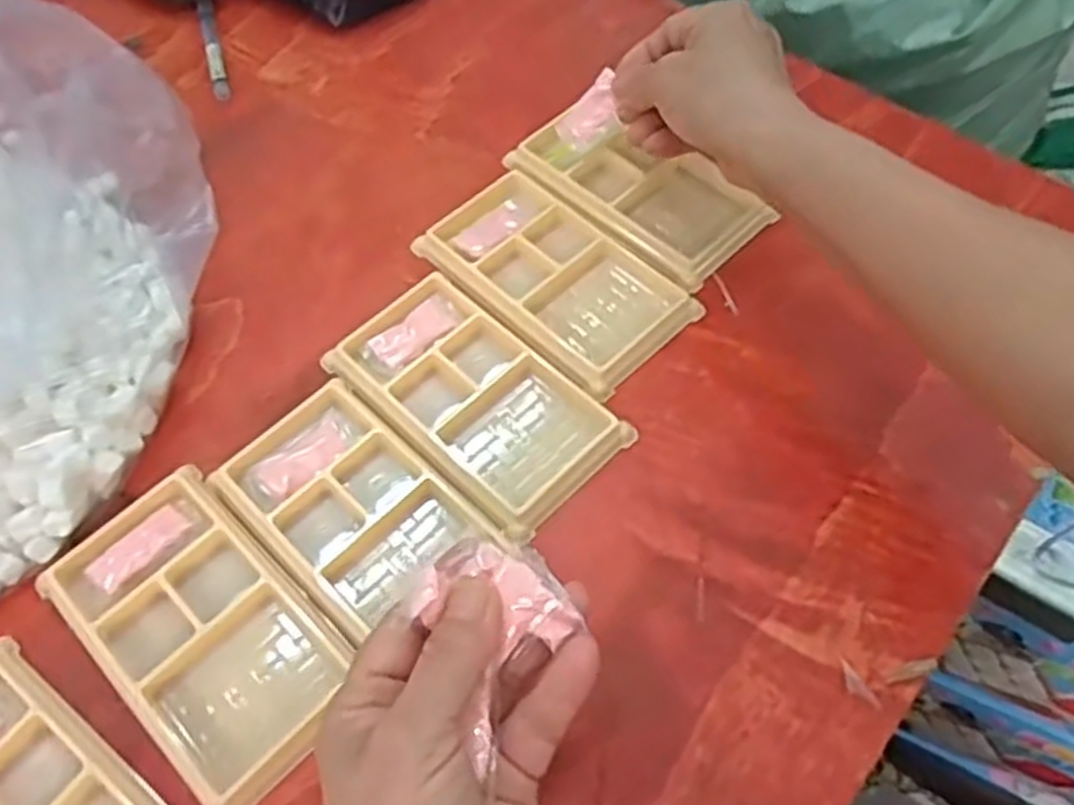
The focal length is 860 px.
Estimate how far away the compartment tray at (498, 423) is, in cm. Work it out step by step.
Edges: (380, 311), (577, 490)
Real span ≈ 12.9 cm
Span in pixels = √((577 − 380)² + (490 − 311)²) = 266 px
Distance from the camera = focal length × real span / span in pixels = 860 × 12.9 / 266 = 41.7 cm
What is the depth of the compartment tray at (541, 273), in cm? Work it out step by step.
Edges: (463, 204), (654, 354)
Real span ≈ 12.8 cm
Span in pixels = √((654 − 463)² + (354 − 204)²) = 243 px
Distance from the camera = focal length × real span / span in pixels = 860 × 12.8 / 243 = 45.3 cm
